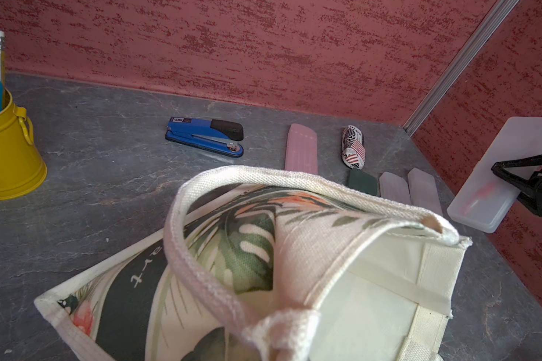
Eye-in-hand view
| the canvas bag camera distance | 9 centimetres |
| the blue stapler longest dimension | 14 centimetres |
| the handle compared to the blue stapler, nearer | the handle |
